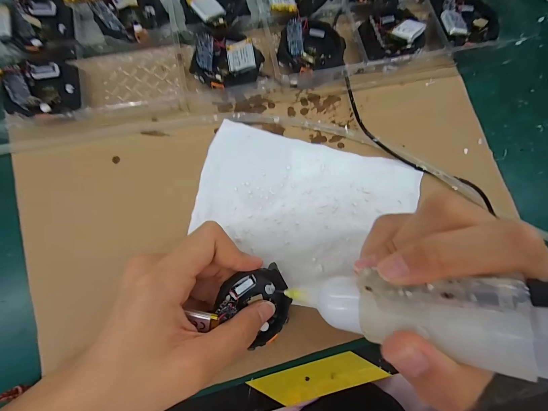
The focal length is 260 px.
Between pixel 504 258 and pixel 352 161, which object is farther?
pixel 352 161

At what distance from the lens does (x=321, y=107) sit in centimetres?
22.1

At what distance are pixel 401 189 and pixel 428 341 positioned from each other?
0.137 meters

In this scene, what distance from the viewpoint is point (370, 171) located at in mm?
209

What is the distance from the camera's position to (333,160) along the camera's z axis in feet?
0.685

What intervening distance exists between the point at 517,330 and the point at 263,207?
5.94 inches

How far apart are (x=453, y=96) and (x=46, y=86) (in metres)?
0.333

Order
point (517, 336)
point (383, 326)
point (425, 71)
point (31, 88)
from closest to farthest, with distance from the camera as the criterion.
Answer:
point (517, 336) → point (383, 326) → point (31, 88) → point (425, 71)

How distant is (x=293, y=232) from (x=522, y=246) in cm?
13.4

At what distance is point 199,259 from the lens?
0.451 feet

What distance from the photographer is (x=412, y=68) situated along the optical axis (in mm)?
226

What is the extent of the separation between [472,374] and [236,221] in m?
0.151

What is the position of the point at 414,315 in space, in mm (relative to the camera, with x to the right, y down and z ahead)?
(53, 41, 99)

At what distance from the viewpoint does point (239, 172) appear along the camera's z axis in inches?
8.07

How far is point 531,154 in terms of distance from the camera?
9.13 inches

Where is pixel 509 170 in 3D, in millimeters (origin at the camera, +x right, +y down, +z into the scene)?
(204, -30, 228)

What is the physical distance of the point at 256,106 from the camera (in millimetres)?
218

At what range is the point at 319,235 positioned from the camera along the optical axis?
0.657ft

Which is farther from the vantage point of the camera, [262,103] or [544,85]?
[544,85]

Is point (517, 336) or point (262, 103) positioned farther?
point (262, 103)

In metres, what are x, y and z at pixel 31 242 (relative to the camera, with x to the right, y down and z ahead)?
(-0.175, 0.027, 0.190)

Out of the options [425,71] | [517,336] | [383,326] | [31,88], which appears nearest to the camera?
[517,336]

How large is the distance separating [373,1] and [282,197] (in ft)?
0.592
